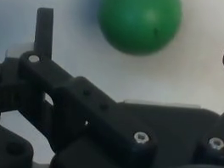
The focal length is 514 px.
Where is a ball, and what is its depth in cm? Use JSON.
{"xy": [139, 10], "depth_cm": 24.7}
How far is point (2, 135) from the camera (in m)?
0.149
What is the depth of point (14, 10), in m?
0.293
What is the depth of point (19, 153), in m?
0.147
